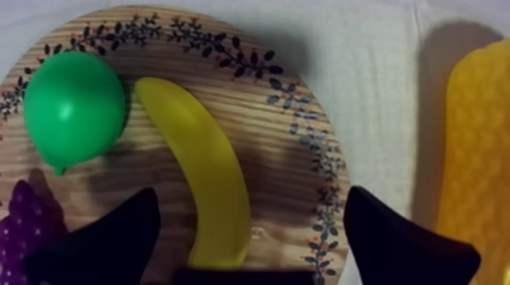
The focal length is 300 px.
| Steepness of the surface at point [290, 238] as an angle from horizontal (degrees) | 6 |
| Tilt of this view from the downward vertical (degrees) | 8 |
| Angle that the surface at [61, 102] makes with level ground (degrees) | 15 |
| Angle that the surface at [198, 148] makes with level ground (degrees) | 4 |
